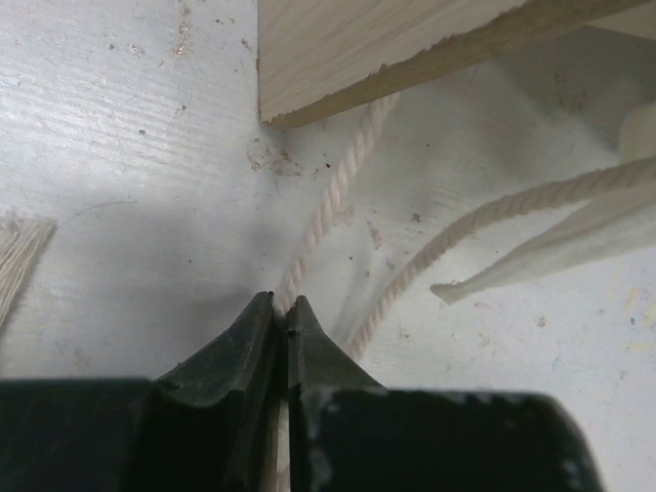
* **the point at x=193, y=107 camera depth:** 0.14 meters
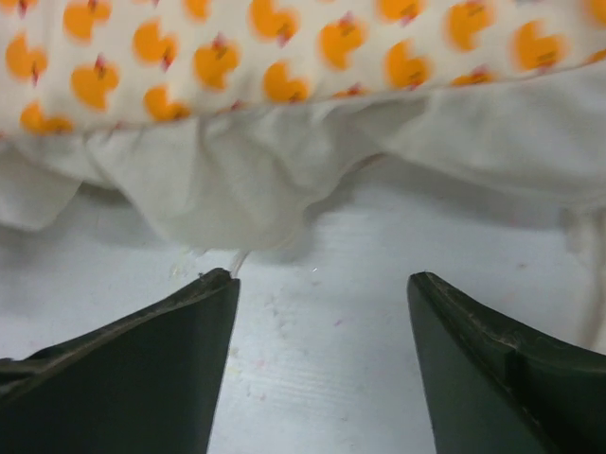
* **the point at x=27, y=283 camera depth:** 0.28 meters
